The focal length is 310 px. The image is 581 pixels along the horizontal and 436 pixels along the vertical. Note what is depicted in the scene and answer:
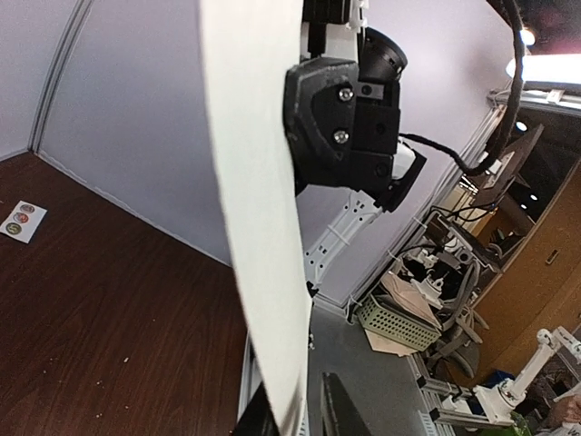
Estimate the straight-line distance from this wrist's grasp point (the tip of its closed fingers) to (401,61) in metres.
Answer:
0.24

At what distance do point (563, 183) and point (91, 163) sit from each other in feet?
11.31

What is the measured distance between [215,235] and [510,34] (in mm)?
944

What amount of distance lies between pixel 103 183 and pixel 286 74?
78.1cm

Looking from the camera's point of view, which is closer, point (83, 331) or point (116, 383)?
point (116, 383)

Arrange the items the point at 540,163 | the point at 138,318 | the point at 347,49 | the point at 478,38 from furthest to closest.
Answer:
the point at 540,163, the point at 478,38, the point at 138,318, the point at 347,49

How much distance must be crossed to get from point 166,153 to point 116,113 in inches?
6.72

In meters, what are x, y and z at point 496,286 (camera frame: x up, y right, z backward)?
(-0.567, 1.902, -2.481)

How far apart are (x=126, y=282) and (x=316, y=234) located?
17.97 inches

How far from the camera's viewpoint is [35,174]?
1.725 feet

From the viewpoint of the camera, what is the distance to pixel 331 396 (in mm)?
75

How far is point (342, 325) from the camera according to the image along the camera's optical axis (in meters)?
0.78

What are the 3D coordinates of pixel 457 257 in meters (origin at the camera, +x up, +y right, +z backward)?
(-0.089, 0.470, -0.818)

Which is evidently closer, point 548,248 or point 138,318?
point 138,318

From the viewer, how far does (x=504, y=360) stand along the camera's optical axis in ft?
6.58

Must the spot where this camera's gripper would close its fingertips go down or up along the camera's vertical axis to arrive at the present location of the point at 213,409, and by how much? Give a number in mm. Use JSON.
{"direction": "down", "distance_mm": 214}

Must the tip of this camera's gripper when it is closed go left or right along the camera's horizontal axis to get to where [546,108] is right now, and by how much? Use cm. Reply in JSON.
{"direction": "right", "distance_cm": 49.7}

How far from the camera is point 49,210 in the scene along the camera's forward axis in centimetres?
48.4

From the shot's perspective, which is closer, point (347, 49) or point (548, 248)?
point (347, 49)

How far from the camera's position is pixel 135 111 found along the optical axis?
617 millimetres

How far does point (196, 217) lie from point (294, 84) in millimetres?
693

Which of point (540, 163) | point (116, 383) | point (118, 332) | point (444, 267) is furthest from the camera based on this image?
point (540, 163)

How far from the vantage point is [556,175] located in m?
3.00

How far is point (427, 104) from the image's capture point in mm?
640

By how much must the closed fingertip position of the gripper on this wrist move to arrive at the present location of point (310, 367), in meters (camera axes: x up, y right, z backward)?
(-0.230, 0.025, -0.483)

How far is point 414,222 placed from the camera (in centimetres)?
75.4

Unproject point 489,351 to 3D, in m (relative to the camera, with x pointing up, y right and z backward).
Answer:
(-1.089, 1.679, -2.167)
